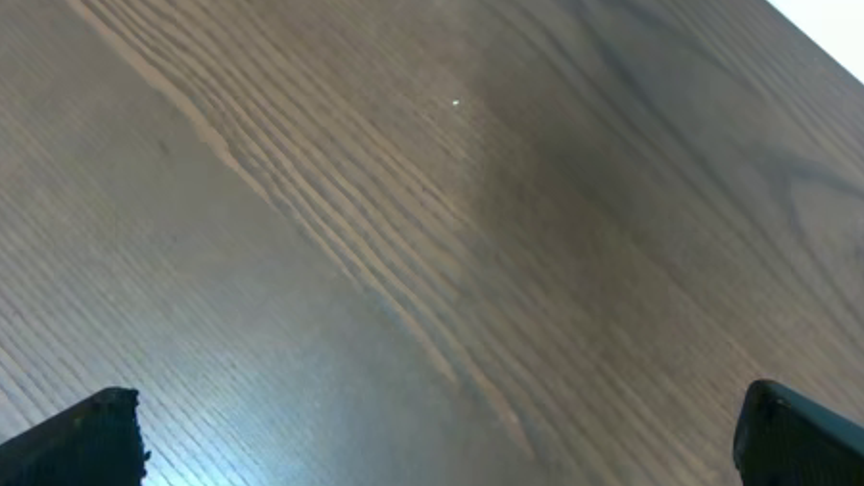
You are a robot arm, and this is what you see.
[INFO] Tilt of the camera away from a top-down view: 11 deg
